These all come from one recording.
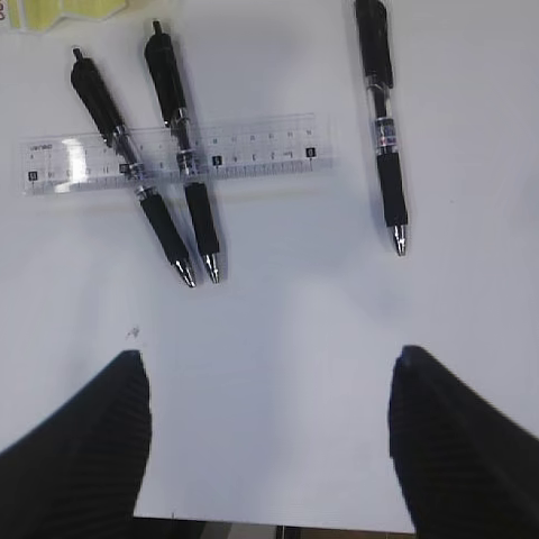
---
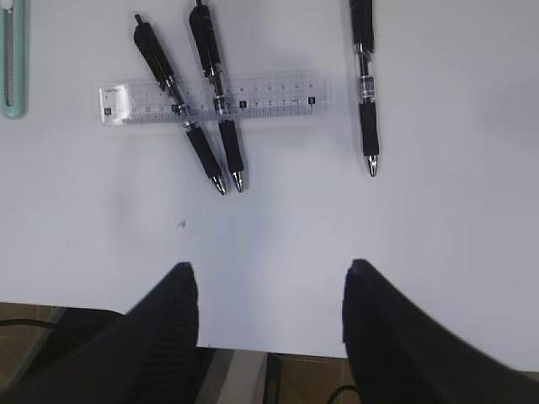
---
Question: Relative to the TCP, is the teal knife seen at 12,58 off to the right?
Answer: no

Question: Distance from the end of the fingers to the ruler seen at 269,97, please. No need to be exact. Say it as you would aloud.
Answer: twenty centimetres

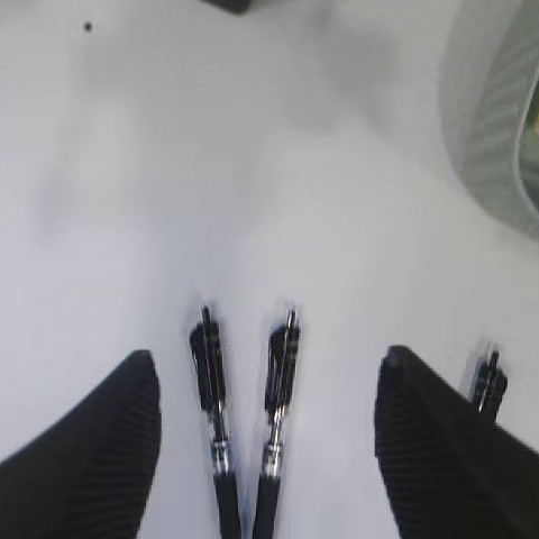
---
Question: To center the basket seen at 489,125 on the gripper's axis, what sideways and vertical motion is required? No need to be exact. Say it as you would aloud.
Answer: right eleven centimetres; up two centimetres

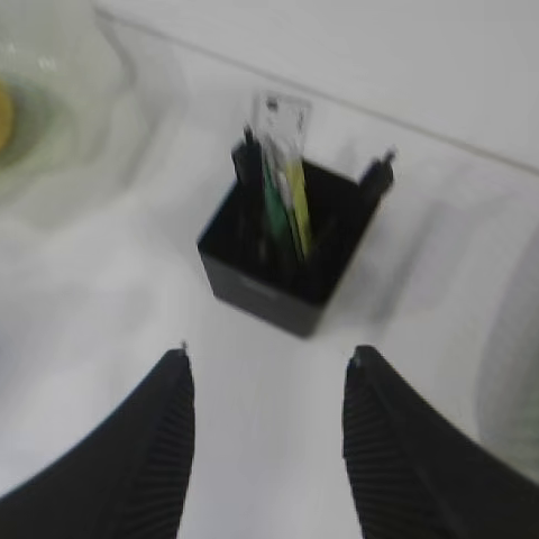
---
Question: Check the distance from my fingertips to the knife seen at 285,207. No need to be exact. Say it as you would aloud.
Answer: nineteen centimetres

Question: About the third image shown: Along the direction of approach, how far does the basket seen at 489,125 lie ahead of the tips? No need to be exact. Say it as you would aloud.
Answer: fifteen centimetres

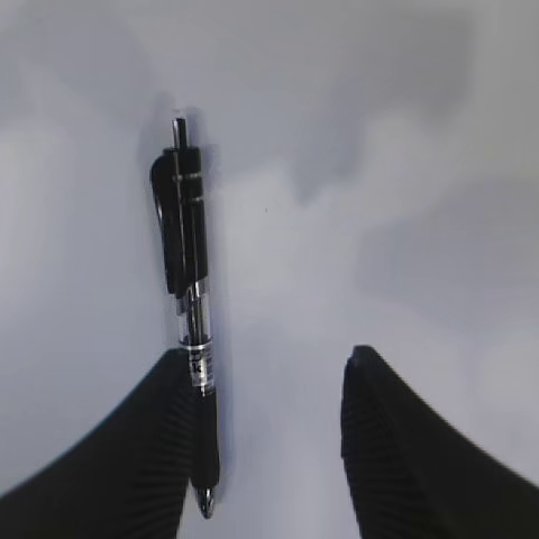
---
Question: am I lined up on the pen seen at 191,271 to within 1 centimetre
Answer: no

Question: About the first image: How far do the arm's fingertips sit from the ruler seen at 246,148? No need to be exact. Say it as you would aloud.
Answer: nineteen centimetres

